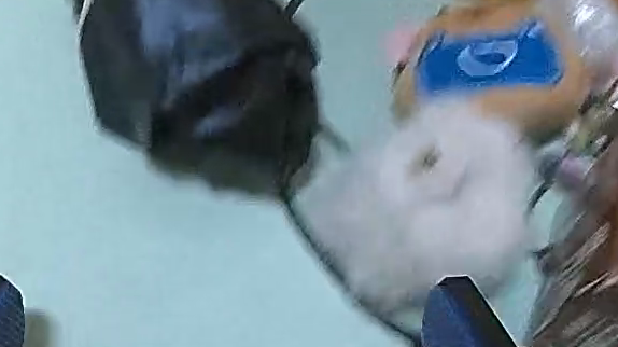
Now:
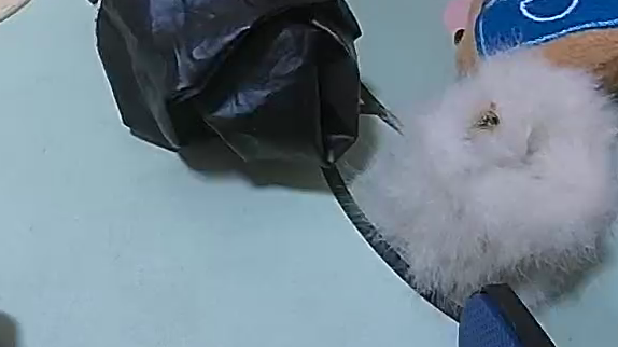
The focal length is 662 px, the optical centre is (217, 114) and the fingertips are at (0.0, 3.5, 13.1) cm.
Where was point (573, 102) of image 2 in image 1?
[500, 150]
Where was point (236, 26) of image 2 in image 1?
[222, 54]
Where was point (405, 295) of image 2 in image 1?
[344, 301]
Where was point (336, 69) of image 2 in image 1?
[302, 101]
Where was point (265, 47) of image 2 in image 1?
[244, 75]
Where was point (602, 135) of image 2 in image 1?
[521, 179]
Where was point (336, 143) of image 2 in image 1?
[291, 162]
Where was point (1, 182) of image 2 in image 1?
out of view
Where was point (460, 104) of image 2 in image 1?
[406, 143]
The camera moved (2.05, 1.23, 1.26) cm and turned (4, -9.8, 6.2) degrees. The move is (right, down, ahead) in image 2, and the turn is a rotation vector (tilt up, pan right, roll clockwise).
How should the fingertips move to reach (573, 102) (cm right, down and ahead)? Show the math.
Match in image 1: (500, 150)
Lens distortion: too large to triangulate
Estimated depth ~ 12.3 cm
Right of the camera ~ 7.4 cm
Down from the camera ~ -0.2 cm
From the fingertips = (right, down, depth) - fingertips = (7.4, -0.2, 12.3) - (0.0, 3.5, 13.1) = (7.4, -3.7, -0.8) cm
Between the fingers? no
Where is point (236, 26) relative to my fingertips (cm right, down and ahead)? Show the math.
Match in image 1: (222, 54)
Lens distortion: small
With the camera's turn undone = (222, 54) rotated by (-4, 9.8, -6.2) degrees = (332, 93)
Parallax in x = 332 - 236 = 96 px
Pixels from centre = 332 - 217 = 115 px
Depth = (focal length * move right - pixels from centre * move ahead) / parallax = (662 * 2.05 - 115 * 1.26) / 96 = (1357.1 - 144.9) / 96 = 1212.2 / 96 = 12.6 cm
Right of the camera = (x - centre x) * depth / focal length = (236 - 217) * 12.6 / 662 = 0.4 cm
Down from the camera = (y - centre y) * depth / focal length = (26 - 114) * 12.6 / 662 = -1.7 cm
From the fingertips = (right, down, depth) - fingertips = (0.4, -1.7, 12.6) - (0.0, 3.5, 13.1) = (0.4, -5.2, -0.5) cm
Between the fingers? no
